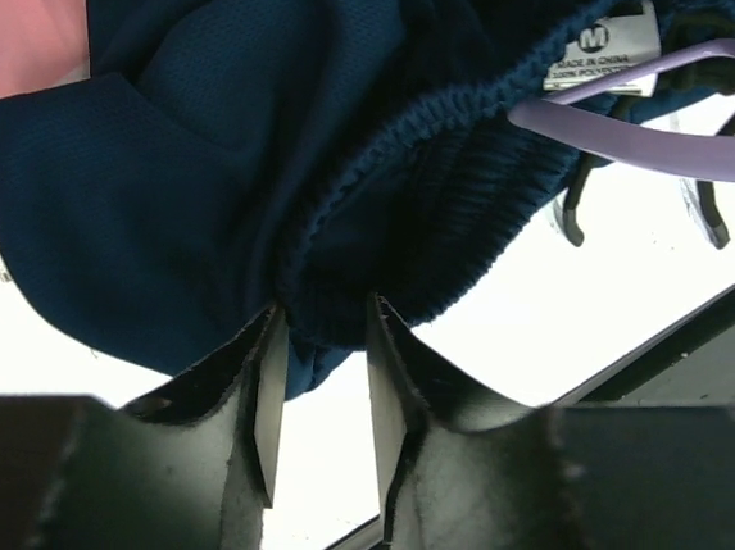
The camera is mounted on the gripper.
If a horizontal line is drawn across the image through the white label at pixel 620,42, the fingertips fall below it.
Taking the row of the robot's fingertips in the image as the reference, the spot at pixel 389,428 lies below it.
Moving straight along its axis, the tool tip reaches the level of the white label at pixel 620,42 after 5.8 cm.
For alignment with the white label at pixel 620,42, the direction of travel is right.
